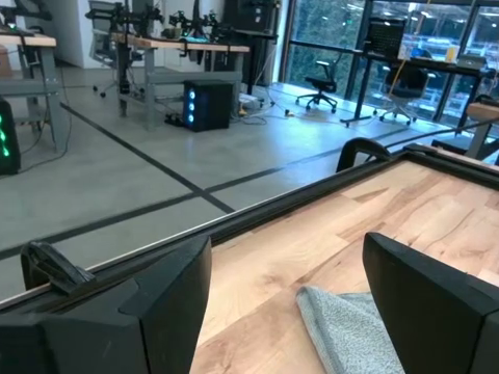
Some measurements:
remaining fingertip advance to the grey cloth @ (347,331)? about 118 mm
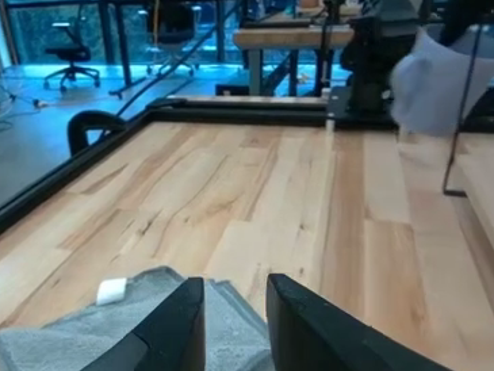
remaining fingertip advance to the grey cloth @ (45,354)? about 133 mm
